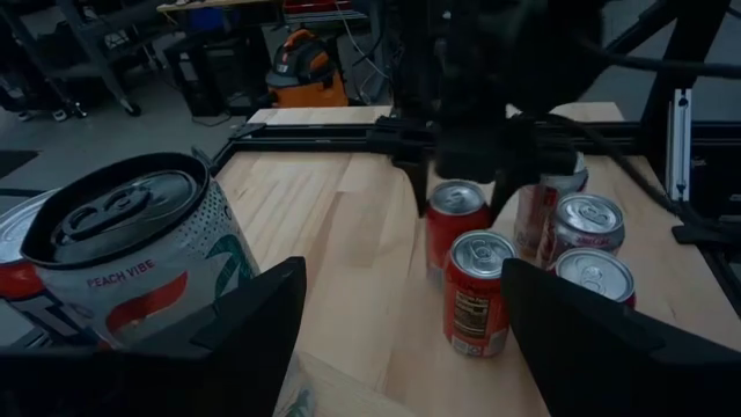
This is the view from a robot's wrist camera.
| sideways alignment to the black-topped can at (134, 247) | 2.9 in to the left |
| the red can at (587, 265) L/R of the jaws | right |
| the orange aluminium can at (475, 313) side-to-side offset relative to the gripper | 3.0 in to the right |
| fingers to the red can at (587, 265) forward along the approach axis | 6.3 in |
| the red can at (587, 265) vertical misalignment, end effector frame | 3.2 in down |
